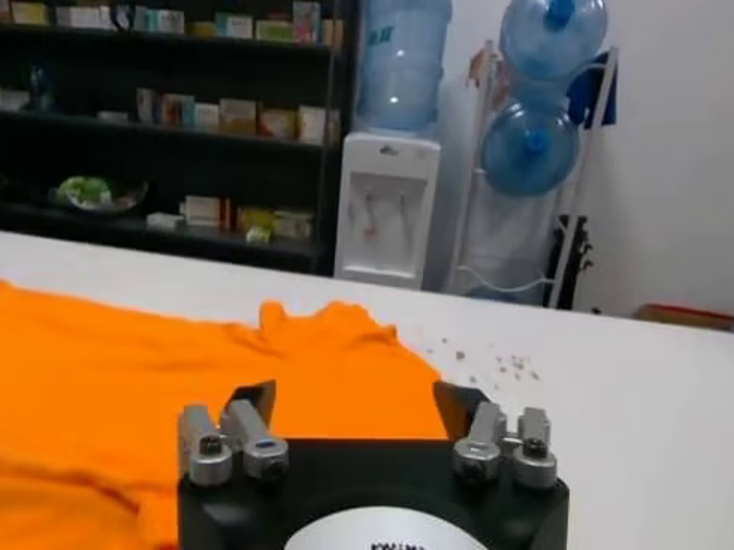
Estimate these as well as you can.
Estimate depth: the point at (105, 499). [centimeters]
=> Looks like 27.6cm.
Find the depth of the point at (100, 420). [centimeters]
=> It's roughly 33.9cm from the lens.
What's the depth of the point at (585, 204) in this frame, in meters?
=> Roughly 1.870m from the viewpoint.
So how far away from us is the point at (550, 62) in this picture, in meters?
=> Looks like 1.347m.
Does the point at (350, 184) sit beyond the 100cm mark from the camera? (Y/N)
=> Y
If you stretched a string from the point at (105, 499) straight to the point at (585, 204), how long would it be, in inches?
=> Somewhere around 74.9in.
